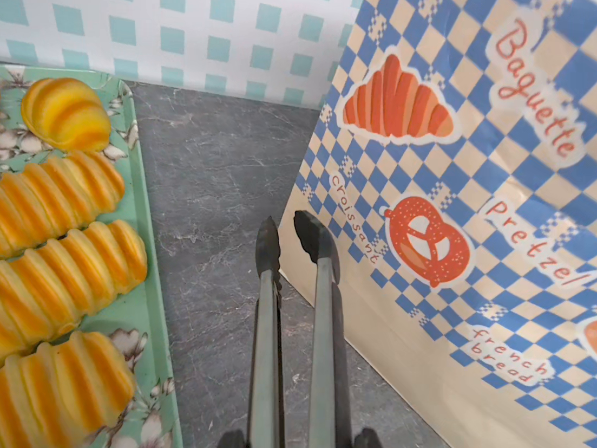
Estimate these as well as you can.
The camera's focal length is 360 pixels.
Checking: how far is point column 503, row 252 from my camera right now? Measure in millimetres. The range from the camera to point column 503, row 252 is 180 millimeters.
Which is further off, point column 18, row 238 or point column 263, row 116? For point column 18, row 238 versus point column 263, row 116, the deeper object is point column 263, row 116.
Distance from camera to point column 320, row 31: does it exceed 200 millimeters? Yep
Say how far point column 559, row 338 is from point column 18, row 238. Measure in millimetres. A string stretched from point column 559, row 338 to point column 18, row 238 would measure 368 millimeters.
What depth would a depth sensor at the camera report for point column 385, row 343? Measure in millimetres. As far as I can tell, point column 385, row 343 is 280 millimeters from the camera.
